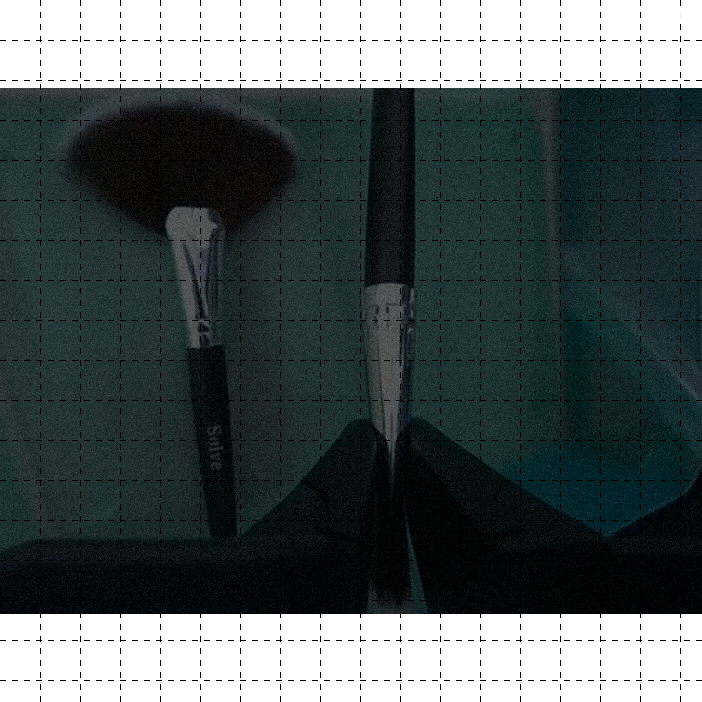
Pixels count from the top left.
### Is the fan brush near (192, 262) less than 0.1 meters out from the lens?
nope

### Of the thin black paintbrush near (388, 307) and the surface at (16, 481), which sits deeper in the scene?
the surface at (16, 481)

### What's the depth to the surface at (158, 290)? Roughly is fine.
0.16 meters

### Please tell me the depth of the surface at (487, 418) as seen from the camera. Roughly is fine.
0.23 meters

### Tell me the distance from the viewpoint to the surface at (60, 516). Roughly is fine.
0.15 meters

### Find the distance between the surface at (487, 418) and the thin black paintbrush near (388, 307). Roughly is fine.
0.14 meters

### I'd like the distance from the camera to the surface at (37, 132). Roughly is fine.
0.14 meters

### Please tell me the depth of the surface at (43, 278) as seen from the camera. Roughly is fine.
0.14 meters

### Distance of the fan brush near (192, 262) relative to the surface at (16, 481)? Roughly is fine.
0.09 meters

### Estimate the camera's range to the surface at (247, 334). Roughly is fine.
0.17 meters

